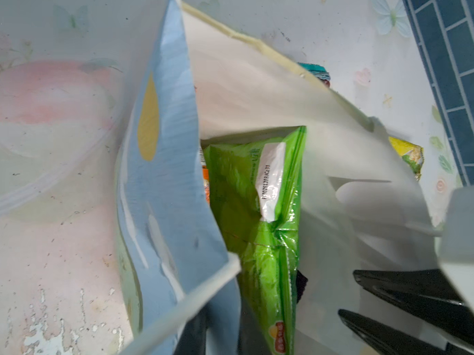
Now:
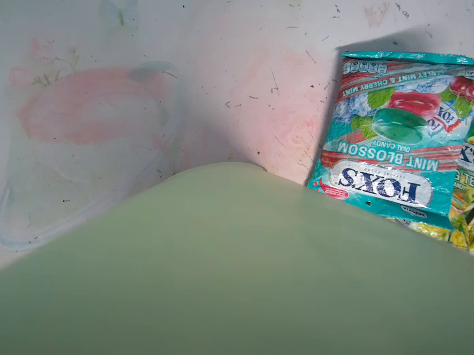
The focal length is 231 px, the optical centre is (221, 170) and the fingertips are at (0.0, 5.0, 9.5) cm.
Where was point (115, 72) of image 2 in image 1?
[67, 64]
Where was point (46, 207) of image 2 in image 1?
out of view
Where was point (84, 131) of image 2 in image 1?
[36, 112]
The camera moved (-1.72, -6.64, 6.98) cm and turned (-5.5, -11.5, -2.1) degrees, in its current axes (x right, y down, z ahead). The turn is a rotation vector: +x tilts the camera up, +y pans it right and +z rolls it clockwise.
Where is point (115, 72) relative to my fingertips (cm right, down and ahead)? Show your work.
Same point in image 1: (67, 64)
Lens distortion: small, but non-square pixels can throw off triangulation
Depth ~ 25.3 cm
Right of the camera ~ -11.6 cm
Down from the camera ~ -10.1 cm
From the fingertips = (right, down, depth) - fingertips = (-11.6, -10.1, 25.3) - (0.0, 5.0, 9.5) = (-11.6, -15.1, 15.8) cm
Would the fingertips close on that exact spot? no
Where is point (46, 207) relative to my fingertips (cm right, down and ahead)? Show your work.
Same point in image 1: out of view, so can't triangulate
Depth ~ 26.2 cm
Right of the camera ~ -19.9 cm
Down from the camera ~ 3.9 cm
From the fingertips = (right, down, depth) - fingertips = (-19.9, 3.9, 26.2) - (0.0, 5.0, 9.5) = (-19.9, -1.1, 16.7) cm
Would the fingertips close on that exact spot? no
